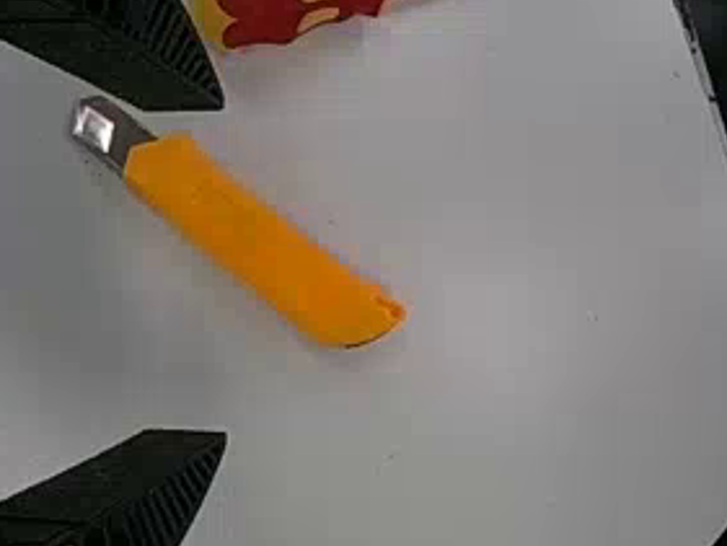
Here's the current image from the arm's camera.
how big is the knife lengthwise
[cm] Answer in JSON. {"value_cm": 14.8}
How broad is the knife (cm)? Answer in JSON. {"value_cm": 3.0}
